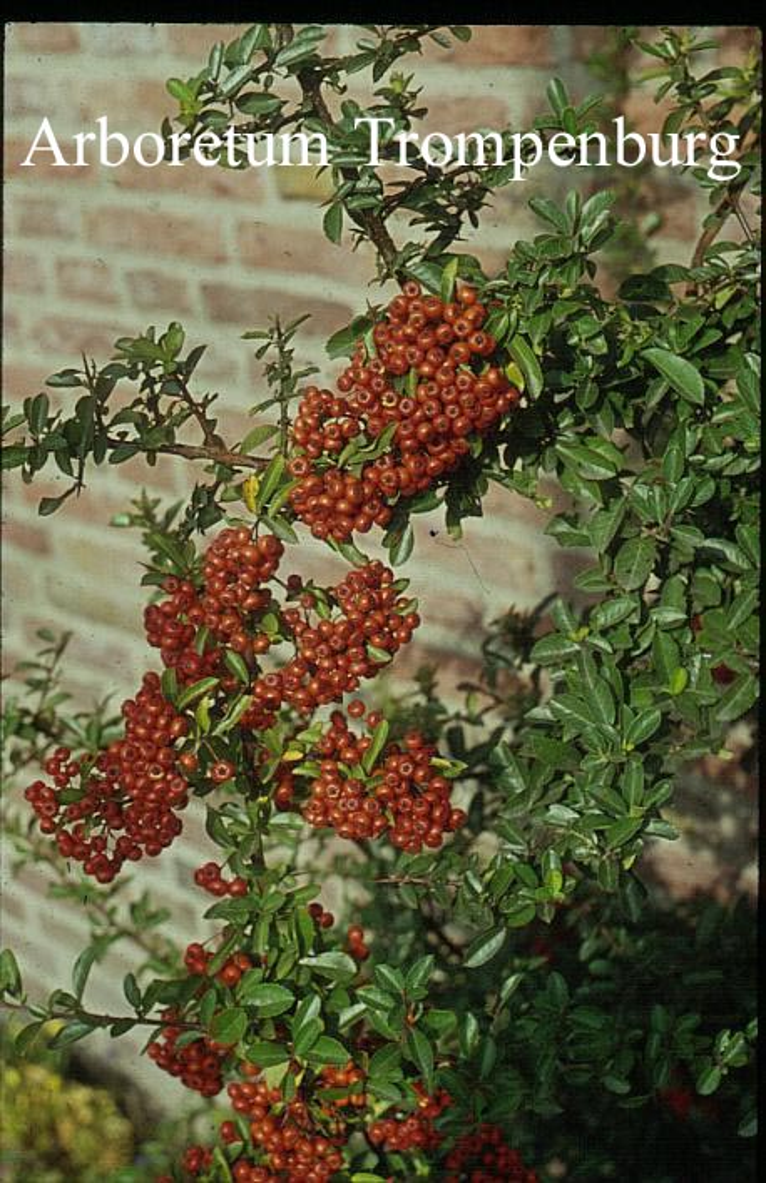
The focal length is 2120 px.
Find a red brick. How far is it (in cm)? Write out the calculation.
Pixel: (191, 181)
Endpoints: (81, 171), (261, 186)
Span in the image = √((261 − 81)² + (186 − 171)²) = 181 px
Real span ≈ 18.5 cm
Depth = focal length × real span / span in the image = 2120 × 18.5 / 181 = 216.7 cm
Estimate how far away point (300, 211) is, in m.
2.098
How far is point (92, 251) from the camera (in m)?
2.312
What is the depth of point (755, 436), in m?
1.415
